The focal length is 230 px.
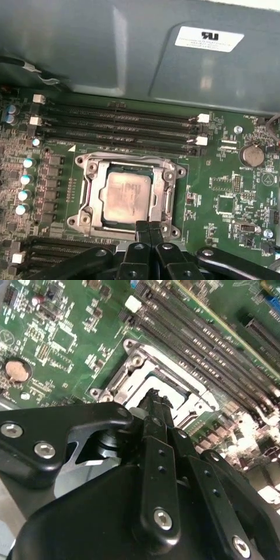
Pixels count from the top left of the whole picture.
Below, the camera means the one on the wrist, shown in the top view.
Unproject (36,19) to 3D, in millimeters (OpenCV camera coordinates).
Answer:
(-53, -62, 118)

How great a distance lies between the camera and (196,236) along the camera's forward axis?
0.695ft

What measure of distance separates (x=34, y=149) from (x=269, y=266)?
233 millimetres

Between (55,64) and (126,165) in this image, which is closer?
(55,64)

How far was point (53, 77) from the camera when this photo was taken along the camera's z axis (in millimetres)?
199

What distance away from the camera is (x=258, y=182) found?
0.727 feet

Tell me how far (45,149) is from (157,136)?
0.105 metres

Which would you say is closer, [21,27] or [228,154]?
[21,27]

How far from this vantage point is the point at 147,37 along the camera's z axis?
119 mm

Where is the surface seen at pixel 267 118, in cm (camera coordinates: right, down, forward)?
(12.5, -2.1, 22.8)

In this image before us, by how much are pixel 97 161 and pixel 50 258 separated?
94mm

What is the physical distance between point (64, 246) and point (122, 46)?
173mm

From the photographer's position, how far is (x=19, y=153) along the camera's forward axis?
21.0cm

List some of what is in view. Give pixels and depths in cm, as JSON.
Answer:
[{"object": "cpu cover", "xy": [167, 201], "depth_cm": 20.7}]

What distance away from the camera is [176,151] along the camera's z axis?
0.216 metres

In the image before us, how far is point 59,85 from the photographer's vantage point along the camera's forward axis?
212 mm

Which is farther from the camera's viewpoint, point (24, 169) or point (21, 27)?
point (24, 169)

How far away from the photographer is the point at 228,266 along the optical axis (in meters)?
0.099
